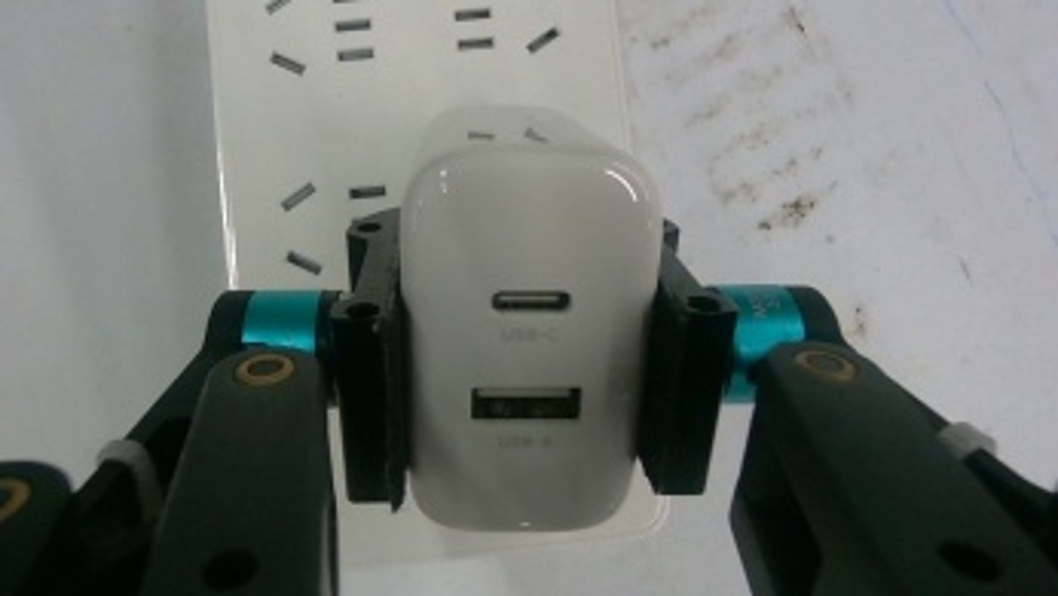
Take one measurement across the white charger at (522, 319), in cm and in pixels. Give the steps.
True size ~ 3.0 cm
Edges: (411, 319), (646, 319)
Size in the image = 646 - 411 = 235 px
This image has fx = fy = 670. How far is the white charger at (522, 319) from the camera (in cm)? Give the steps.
Depth = focal length * true size / size in the image = 670 * 3.0 / 235 = 8.6 cm
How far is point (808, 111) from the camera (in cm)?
16.9
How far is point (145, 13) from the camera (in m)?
0.168
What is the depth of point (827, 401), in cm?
6.5
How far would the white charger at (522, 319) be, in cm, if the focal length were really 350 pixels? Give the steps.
Depth = focal length * true size / size in the image = 350 * 3.0 / 235 = 4.5 cm
